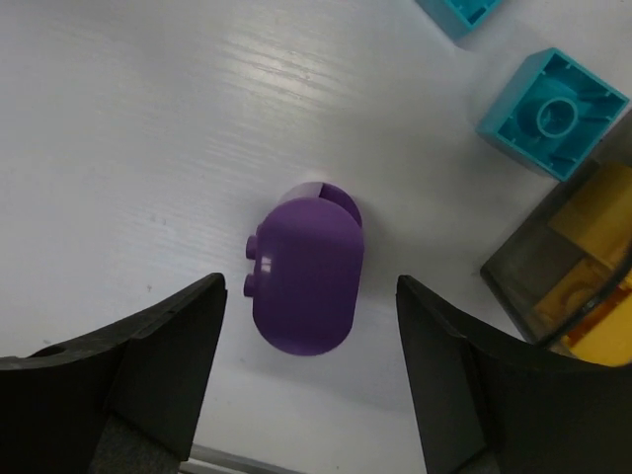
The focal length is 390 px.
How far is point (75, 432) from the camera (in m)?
0.062
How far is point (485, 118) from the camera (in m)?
0.145
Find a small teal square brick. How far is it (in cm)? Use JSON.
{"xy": [556, 109], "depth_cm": 13.0}
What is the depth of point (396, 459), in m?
0.202
